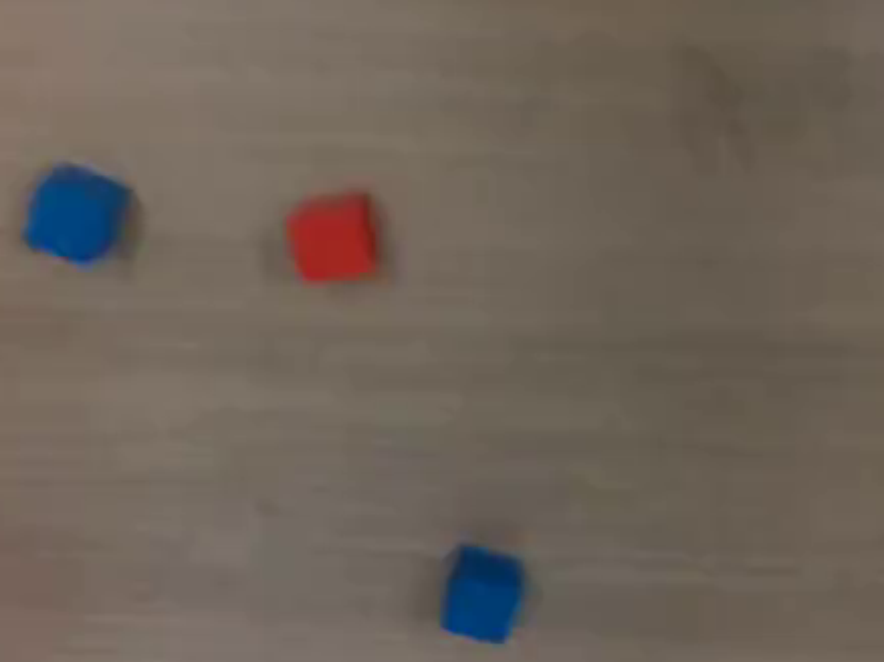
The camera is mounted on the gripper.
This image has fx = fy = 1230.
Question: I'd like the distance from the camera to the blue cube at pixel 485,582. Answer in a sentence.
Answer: The camera sees the blue cube at pixel 485,582 at a depth of 46.1cm.

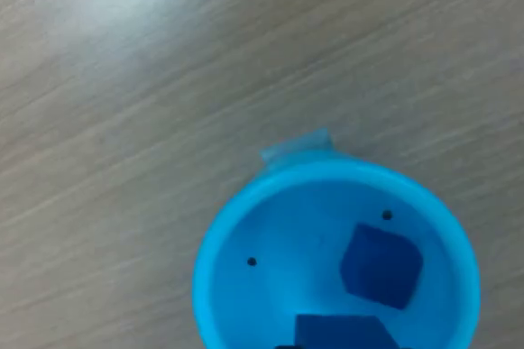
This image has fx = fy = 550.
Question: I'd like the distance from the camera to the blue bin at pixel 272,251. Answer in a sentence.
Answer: The camera sees the blue bin at pixel 272,251 at a depth of 26.5cm.

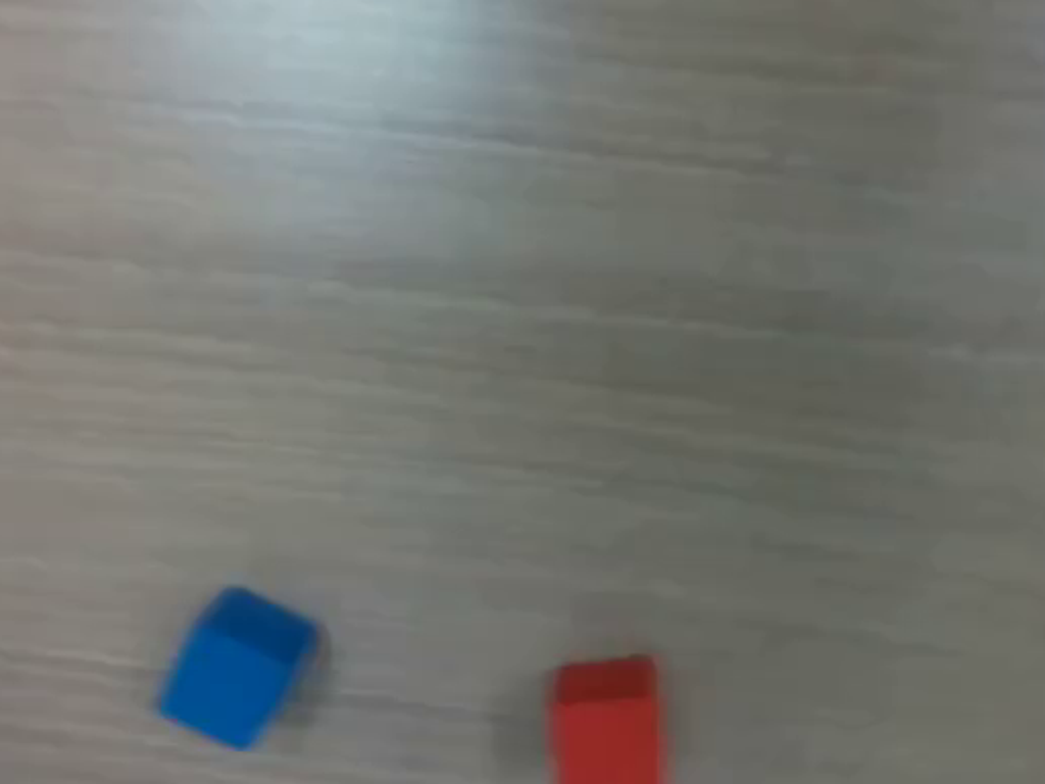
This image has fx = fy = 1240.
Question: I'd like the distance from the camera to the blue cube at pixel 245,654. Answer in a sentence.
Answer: The camera sees the blue cube at pixel 245,654 at a depth of 29.1cm.

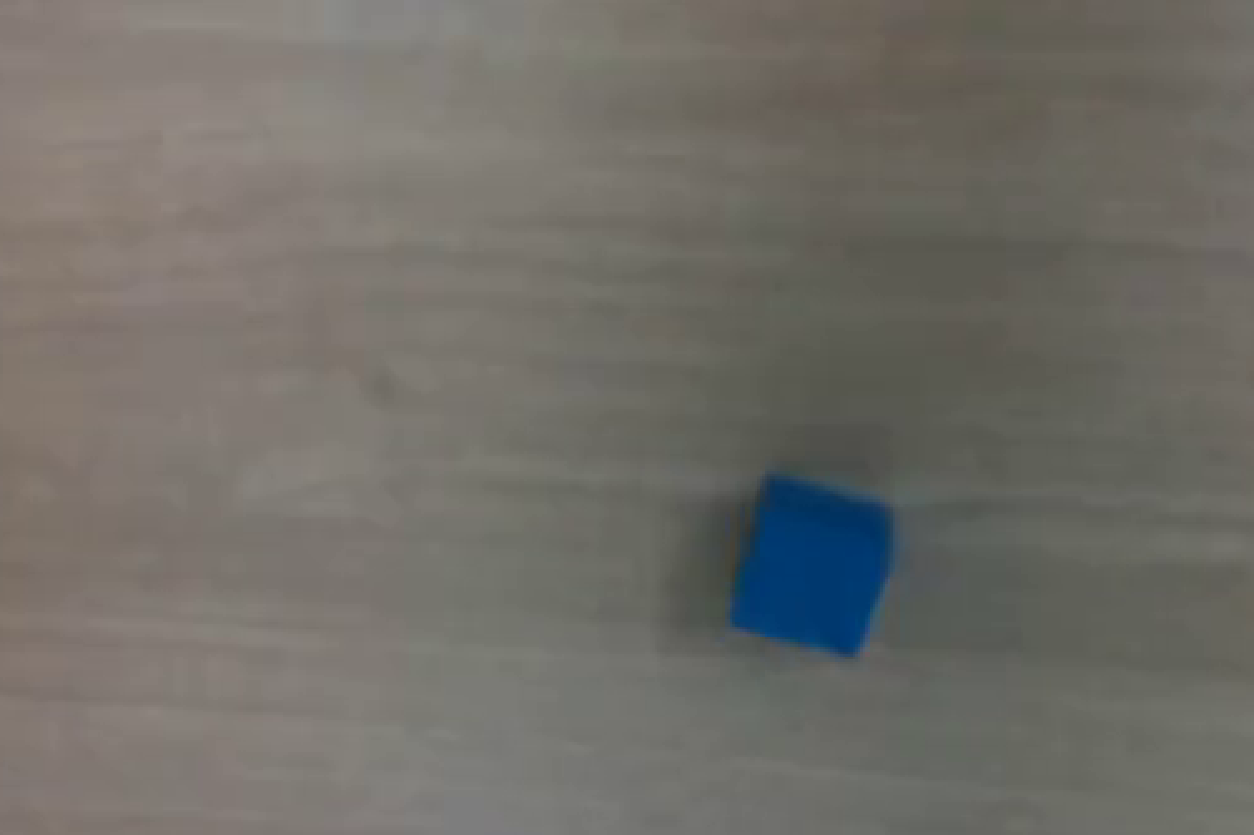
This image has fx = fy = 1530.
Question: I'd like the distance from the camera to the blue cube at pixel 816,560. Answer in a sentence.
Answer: The camera sees the blue cube at pixel 816,560 at a depth of 28.6cm.

